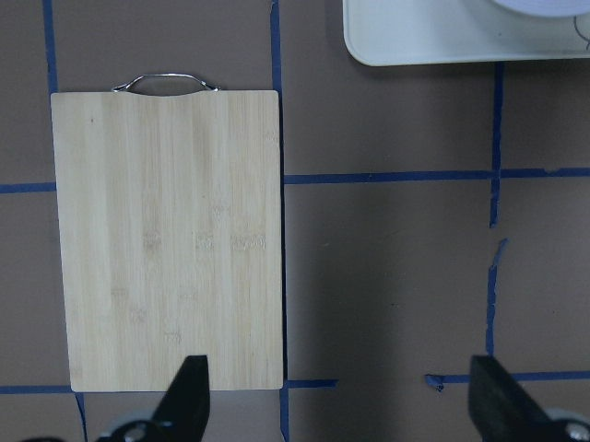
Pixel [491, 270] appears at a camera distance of 19 inches.
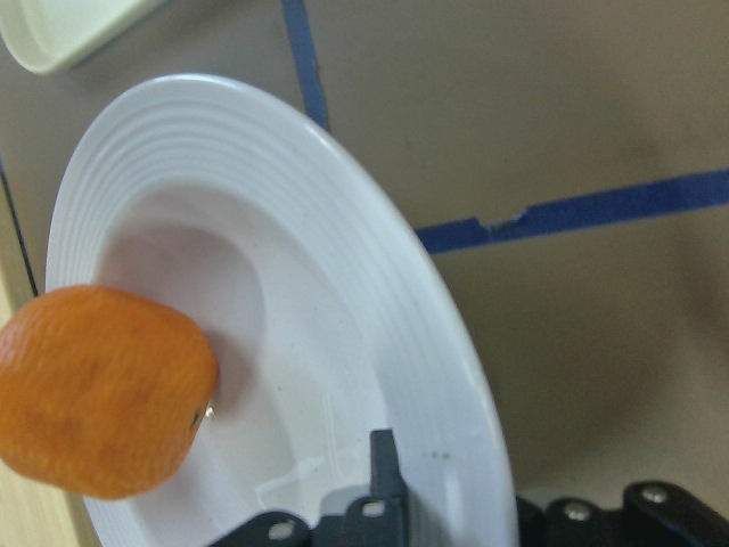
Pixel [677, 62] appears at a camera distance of 6 inches.
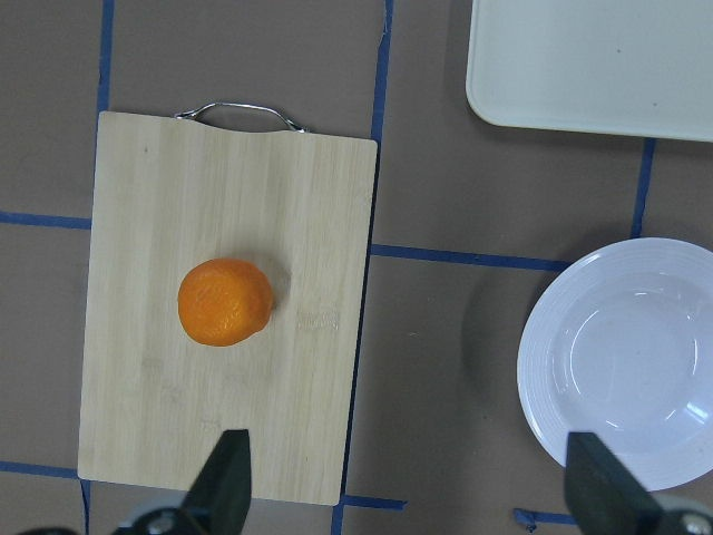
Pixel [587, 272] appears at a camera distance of 17 inches.
